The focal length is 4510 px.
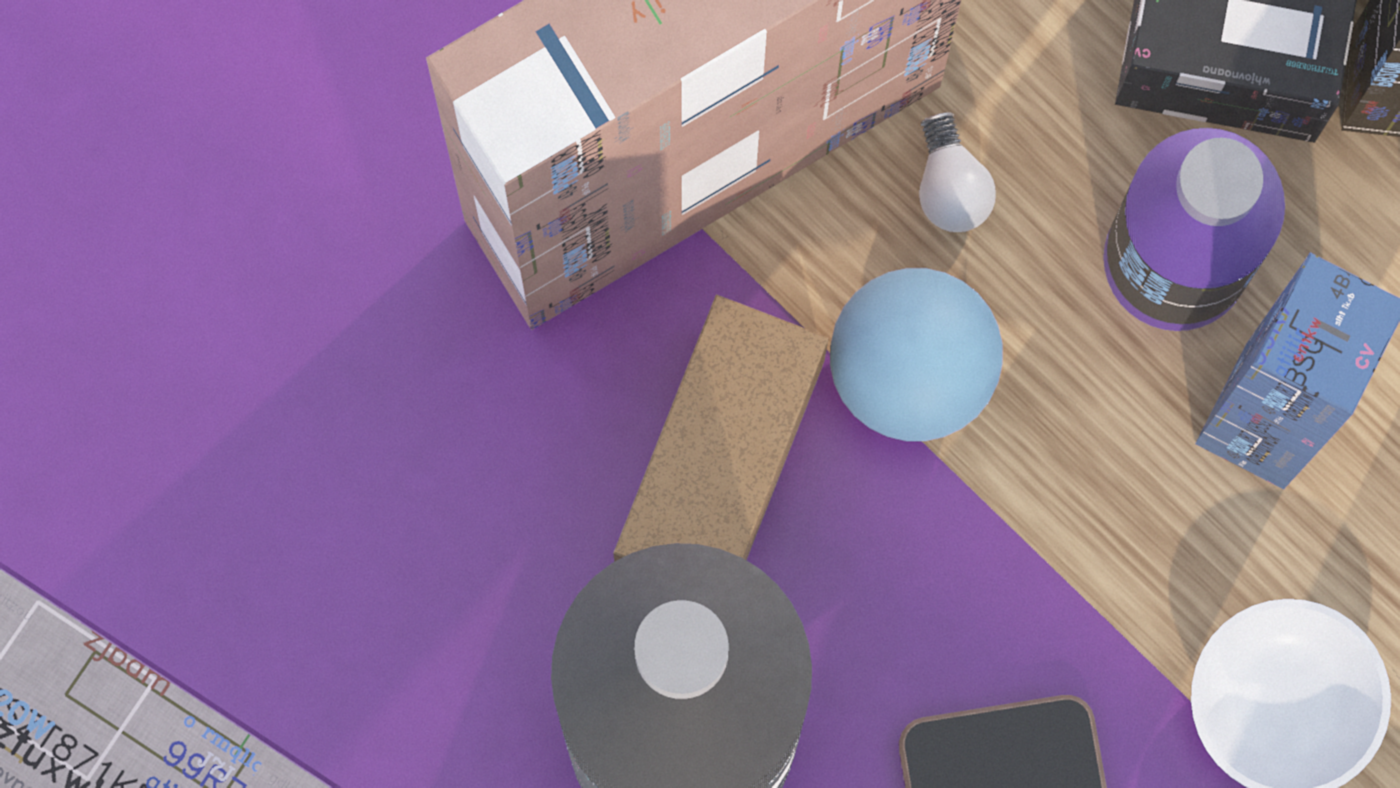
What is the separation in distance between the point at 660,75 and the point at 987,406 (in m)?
0.307

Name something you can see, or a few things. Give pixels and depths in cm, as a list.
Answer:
- bulb [953, 179]: 175.2 cm
- bottle [1193, 229]: 164.9 cm

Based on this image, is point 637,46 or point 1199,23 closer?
point 637,46

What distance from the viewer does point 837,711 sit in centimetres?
174.8

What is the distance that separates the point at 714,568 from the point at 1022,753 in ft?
0.895

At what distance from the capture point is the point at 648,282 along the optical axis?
1.775 meters

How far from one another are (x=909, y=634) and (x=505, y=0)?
0.982 ft

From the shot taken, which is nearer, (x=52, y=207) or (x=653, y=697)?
(x=653, y=697)

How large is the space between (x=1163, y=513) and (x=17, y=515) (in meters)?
0.448

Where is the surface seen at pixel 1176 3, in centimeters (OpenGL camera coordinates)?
(18.3, 15.0, -172.6)

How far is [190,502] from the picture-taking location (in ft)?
5.775

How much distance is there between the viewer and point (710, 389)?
1713mm

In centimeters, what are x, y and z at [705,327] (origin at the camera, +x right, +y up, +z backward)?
(0.2, 2.5, -171.7)

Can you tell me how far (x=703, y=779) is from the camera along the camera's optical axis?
4.918 feet

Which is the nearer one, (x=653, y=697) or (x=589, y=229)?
(x=653, y=697)

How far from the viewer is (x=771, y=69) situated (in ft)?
5.166

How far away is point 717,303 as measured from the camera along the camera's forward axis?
1.719 metres

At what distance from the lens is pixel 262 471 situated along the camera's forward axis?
176.3 cm
